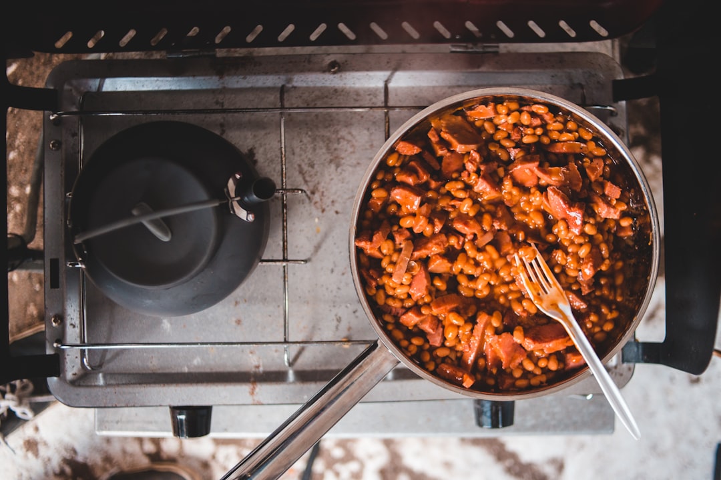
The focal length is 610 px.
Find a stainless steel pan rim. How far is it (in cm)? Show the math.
Position in the image: (468, 102)
Opposite edges: (457, 391), (541, 91)
Span in pixels = √((541 − 457)² + (391 − 91)²) = 312 px
Physical span ≈ 23.8 cm
Depth = focal length × physical span ÷ span in pixels = 610 × 23.8 ÷ 312 = 46.5 cm
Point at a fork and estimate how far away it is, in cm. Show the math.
Position in the image: (565, 315)
Opposite edges: (517, 253), (639, 436)
Span in pixels = √((639 − 517)² + (436 − 253)²) = 220 px
Physical span ≈ 17.4 cm
Depth = focal length × physical span ÷ span in pixels = 610 × 17.4 ÷ 220 = 48.2 cm
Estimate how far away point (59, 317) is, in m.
0.58
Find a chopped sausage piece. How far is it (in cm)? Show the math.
Position in the image: (476, 341)
Opposite edges: (466, 368), (485, 313)
Span in pixels = √((485 − 466)² + (368 − 313)²) = 58 px
Physical span ≈ 4.8 cm
Depth = focal length × physical span ÷ span in pixels = 610 × 4.8 ÷ 58 = 50.5 cm
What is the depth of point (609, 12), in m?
0.55
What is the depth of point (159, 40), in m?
0.57
